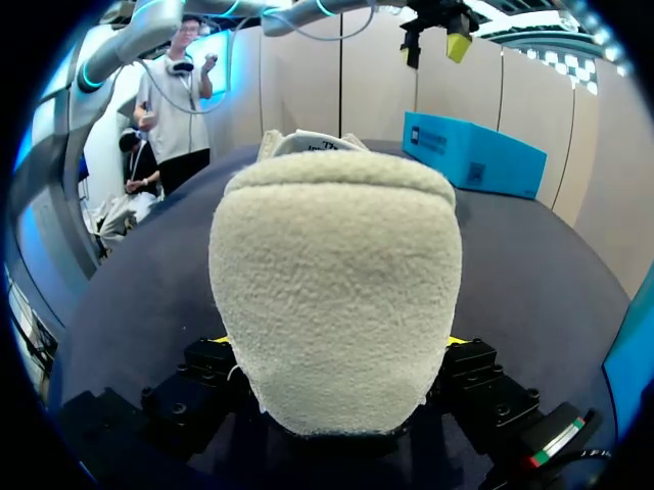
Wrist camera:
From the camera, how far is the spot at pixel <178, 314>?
Around 0.14 meters.

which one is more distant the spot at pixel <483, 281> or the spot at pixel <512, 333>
The spot at pixel <483, 281>.

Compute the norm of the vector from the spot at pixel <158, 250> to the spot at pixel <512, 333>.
Around 0.40 meters.

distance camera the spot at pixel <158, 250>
Around 0.21 meters.

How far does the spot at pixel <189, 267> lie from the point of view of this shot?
Around 0.19 meters.

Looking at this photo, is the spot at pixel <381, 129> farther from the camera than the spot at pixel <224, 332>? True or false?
True.

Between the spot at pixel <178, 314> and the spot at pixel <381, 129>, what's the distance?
Around 1.80 meters.

